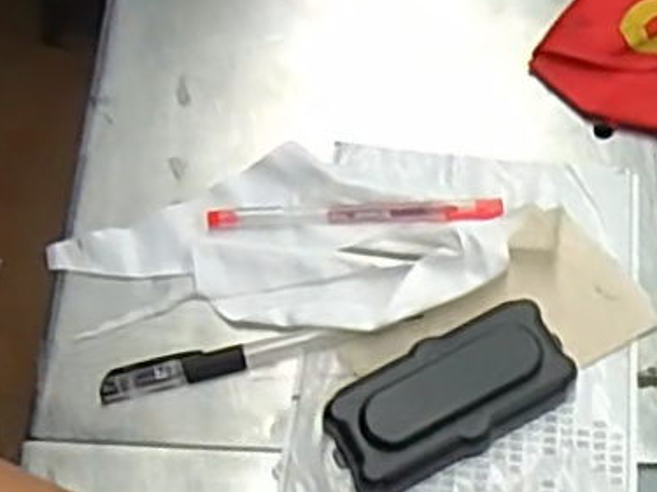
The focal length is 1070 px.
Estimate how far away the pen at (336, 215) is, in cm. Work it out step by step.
Opposite edges: (203, 219), (504, 209)
Real size parallel to the image plane ~ 14.5 cm
Apparent size = sqrt((504 - 203)**2 + (219 - 209)**2) = 301 px
Distance from the camera = focal length * real size / apparent size = 1070 * 14.5 / 301 = 51.5 cm
